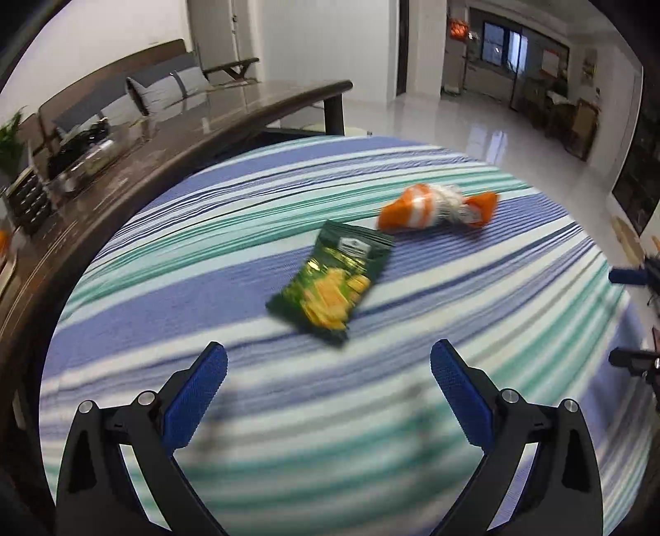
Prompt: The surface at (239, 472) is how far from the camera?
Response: It's 9.3 cm away.

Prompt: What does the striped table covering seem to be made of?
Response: It seems to be made of fabric.

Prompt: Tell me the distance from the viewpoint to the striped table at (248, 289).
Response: The striped table at (248, 289) sits about 16.6 cm away.

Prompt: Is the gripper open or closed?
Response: It's open.

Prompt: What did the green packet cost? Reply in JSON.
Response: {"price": null, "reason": "can't tell from the photo"}

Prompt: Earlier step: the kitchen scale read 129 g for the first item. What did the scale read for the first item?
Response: The scale read 129 g for the first item.

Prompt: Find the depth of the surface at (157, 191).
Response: That's 26.9 cm.

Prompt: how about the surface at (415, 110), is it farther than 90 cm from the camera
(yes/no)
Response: yes

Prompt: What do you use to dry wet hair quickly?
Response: A hair dryer

